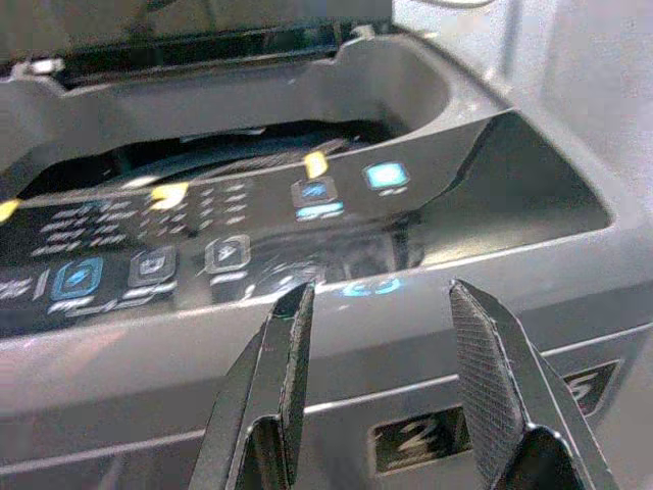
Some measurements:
Q: What is the Euclidean distance between the spot at pixel <532, 62> and the panel at <204, 256>?
A: The distance is about 73.0 cm.
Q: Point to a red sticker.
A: This photo doesn't show any red sticker.
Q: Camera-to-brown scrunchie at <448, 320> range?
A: I can't find the brown scrunchie in this picture.
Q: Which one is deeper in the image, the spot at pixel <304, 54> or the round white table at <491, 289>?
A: I don't see the round white table anywhere in the frame.
